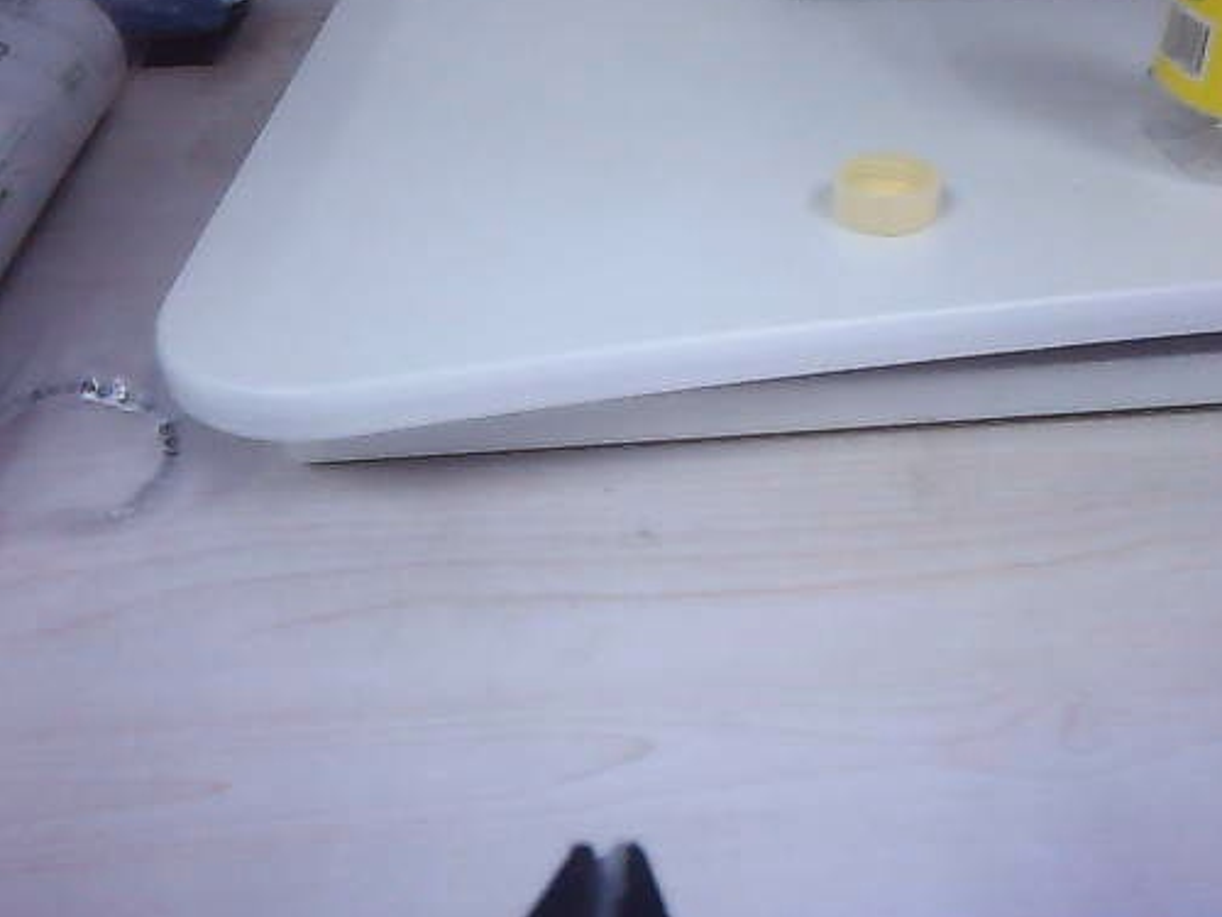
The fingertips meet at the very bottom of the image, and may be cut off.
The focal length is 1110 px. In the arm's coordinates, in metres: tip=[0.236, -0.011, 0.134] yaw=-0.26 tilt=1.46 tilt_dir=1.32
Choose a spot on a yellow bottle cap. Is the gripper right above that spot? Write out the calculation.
Yellow bottle cap: at (888, 196)
Going straight down, the gripper lands: below the image
Error right in the image ≈ 0.056 m
Error up in the image ≈ 0.265 m
Image right, in the arm's axes = (cos(yaw), sin(yaw)) = (cos(-0.26), sin(-0.26)) = (0.966, -0.257)
Image up, in the arm's axes = (-sin(yaw), cos(yaw)) = (0.257, 0.966)
Move = error right · image right + error up · image up = 0.056 · (0.966, -0.257) + 0.265 · (0.257, 0.966) = (0.122, 0.242) m
Target = tip + move = (0.236, -0.011) + (0.122, 0.242) = (0.358, 0.231) m
Length of the move = √(0.122² + 0.242²) = 0.271 m
Lined up (within 0.02 m)? 0.271 ≥ 0.02, so no
